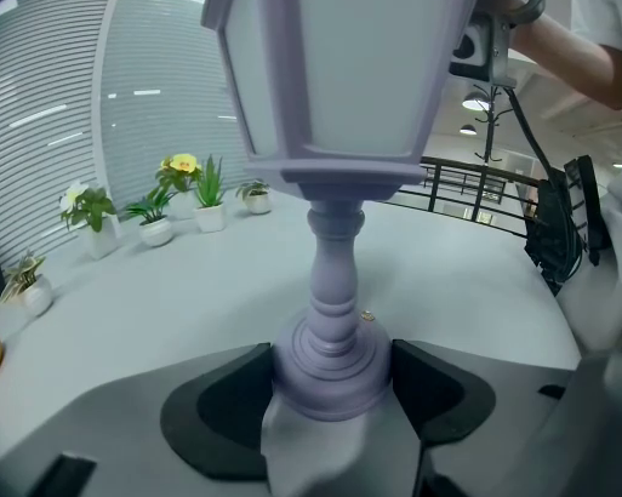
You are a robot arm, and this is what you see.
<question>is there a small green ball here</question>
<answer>No.</answer>
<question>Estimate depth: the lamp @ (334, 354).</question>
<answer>About 7.5 cm.</answer>
